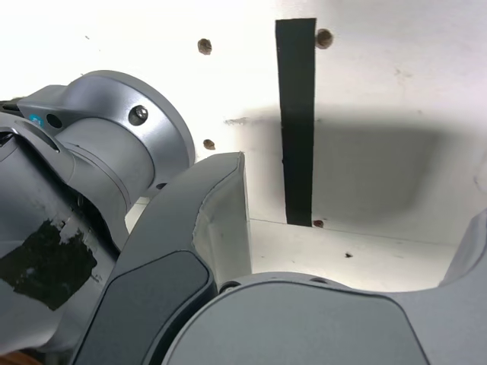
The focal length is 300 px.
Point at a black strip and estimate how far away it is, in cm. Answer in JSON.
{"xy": [296, 122], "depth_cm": 18.0}
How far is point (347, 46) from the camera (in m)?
0.145
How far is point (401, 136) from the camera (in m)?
0.167
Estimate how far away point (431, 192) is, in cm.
18.5
